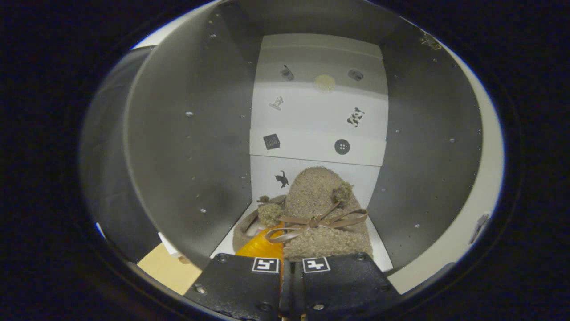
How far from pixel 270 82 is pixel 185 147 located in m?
0.277

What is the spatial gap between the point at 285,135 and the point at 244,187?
17.6 cm

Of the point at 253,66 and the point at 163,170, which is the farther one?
the point at 253,66

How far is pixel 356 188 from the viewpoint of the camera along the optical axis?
0.352 metres

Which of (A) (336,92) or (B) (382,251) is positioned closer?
(B) (382,251)

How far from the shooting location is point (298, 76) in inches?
11.61

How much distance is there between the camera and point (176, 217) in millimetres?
131

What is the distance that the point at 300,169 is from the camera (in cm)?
35.7

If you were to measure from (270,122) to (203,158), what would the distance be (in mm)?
198

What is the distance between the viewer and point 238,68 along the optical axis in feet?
0.731

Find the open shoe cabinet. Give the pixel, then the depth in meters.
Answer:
[191, 147], 0.160 meters

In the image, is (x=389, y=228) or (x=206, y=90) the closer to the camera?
(x=206, y=90)

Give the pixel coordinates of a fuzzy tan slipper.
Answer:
[320, 200]

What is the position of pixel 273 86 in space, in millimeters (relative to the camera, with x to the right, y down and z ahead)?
(-38, -224, 308)

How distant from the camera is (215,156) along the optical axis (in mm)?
216

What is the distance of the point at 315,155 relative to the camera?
0.341m

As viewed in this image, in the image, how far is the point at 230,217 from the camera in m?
0.274

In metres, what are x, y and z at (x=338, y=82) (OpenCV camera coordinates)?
(0.121, -0.235, 0.285)

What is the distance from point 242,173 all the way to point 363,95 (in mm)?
366
